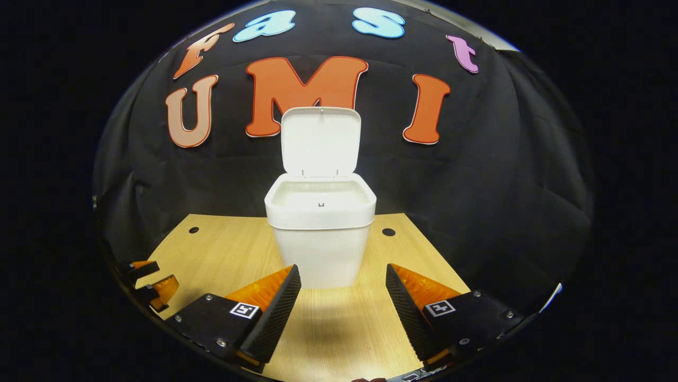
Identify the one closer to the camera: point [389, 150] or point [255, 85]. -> Point [255, 85] is closest.
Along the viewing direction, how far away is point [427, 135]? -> Its depth is about 50.6 cm.
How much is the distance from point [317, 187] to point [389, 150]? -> Close to 29.0 cm.
